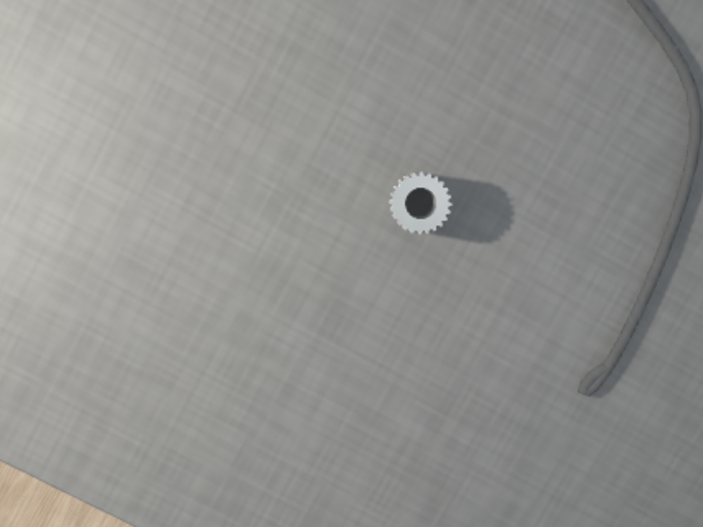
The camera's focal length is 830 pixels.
Input: So how far away from us is the gear at (437, 203) in this picture? Report lengths in millimeters.
Output: roughly 349mm
Input: how far away is the spot at pixel (58, 144) from the camera in this shot
Report lengths in millimeters.
Output: roughly 374mm
Input: From the camera, how far is the spot at pixel (279, 330)? Report lengths in millimeters.
Output: roughly 379mm
Input: camera to the spot at pixel (634, 165) distance pls
Report lengths in millimeters.
Output: roughly 366mm
Input: From where this photo was taken, how far away is the spot at pixel (293, 206)? Report lengths in millimeters.
Output: roughly 373mm
Input: Depth reading at the spot at pixel (37, 61)? Report lengths in millimeters.
Output: roughly 370mm
Input: What's the distance from my viewpoint to the spot at pixel (453, 96)? Report lengths in millimeters.
Output: roughly 366mm
Input: Compute the depth of the spot at pixel (692, 313) in camera coordinates. Report lengths in millimeters.
Output: roughly 372mm
